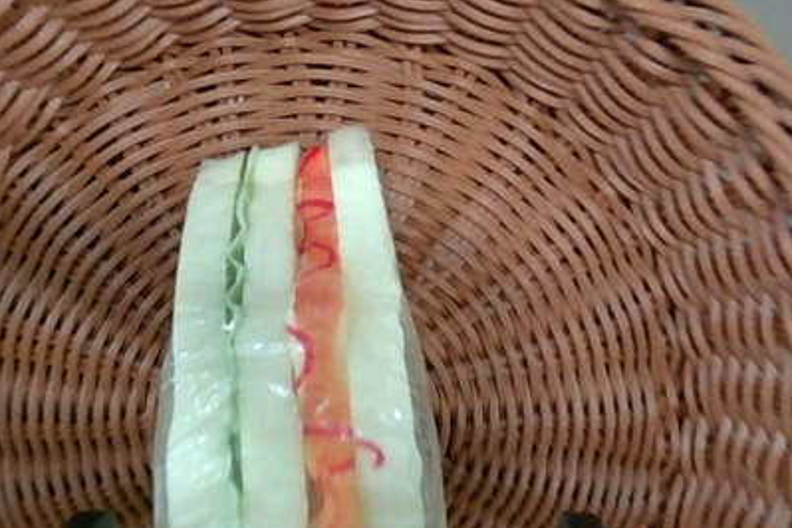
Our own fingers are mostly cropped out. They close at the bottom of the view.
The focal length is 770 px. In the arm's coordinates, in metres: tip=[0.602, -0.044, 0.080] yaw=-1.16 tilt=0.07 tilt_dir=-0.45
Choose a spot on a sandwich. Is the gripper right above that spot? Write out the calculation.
Sandwich: pixel (296, 509)
Going straight down, the gripper lands at: (343, 526)
Error right in the image ~ -0.007 m
Error up in the image ~ 0.016 m
Image right, in the arm's axes = (cos(yaw), sin(yaw)) = (cos(-1.16), sin(-1.16)) = (0.399, -0.917)
Image up, in the arm's axes = (-sin(yaw), cos(yaw)) = (0.917, 0.399)
Move = error right * image right + error up * image up = -0.007 * (0.399, -0.917) + 0.016 * (0.917, 0.399) = (0.012, 0.013) m
New position = tip + move = (0.602, -0.044) + (0.012, 0.013) = (0.614, -0.031) m
Distance to move = sqrt(0.012**2 + 0.013**2) = 0.018 m
Lined up (within 0.02 m)? 0.018 < 0.02, so yes
